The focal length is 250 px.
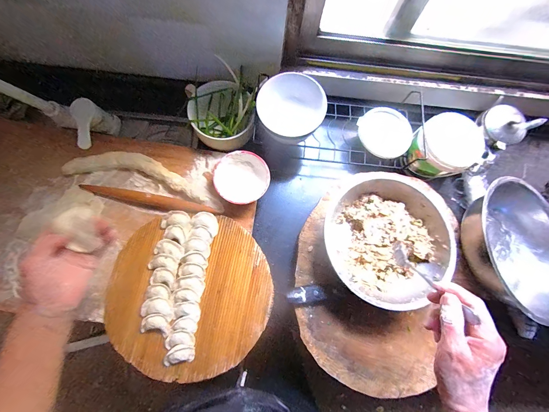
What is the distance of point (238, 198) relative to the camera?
0.523 metres

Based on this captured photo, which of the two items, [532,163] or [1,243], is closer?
[1,243]

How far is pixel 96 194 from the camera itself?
562mm

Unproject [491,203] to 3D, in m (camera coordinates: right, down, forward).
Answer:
(0.500, -0.006, 0.584)

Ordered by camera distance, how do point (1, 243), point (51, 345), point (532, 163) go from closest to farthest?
point (51, 345) → point (1, 243) → point (532, 163)

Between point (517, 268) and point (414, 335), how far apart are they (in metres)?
0.297

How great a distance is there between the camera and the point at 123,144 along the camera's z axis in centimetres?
62.9

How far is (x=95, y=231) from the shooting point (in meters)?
0.354

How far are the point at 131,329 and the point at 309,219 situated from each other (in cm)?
40.7

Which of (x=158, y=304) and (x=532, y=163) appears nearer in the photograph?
(x=158, y=304)

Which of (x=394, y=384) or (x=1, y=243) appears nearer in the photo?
(x=394, y=384)

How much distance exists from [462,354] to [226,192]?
434 millimetres

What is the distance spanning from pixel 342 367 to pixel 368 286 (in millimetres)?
157

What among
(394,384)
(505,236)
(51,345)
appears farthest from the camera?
(505,236)

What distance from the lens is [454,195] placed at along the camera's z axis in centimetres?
63.0

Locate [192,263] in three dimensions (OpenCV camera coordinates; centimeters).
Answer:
(-16.4, 11.5, 50.6)

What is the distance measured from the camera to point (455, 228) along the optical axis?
539 mm

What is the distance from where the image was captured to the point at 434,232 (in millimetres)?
484

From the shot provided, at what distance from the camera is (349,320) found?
49.9cm

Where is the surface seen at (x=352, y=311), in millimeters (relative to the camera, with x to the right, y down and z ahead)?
(153, 210, 501)

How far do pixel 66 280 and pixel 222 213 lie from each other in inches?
10.93

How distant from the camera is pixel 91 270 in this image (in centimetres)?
36.8

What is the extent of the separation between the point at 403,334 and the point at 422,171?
14.12 inches
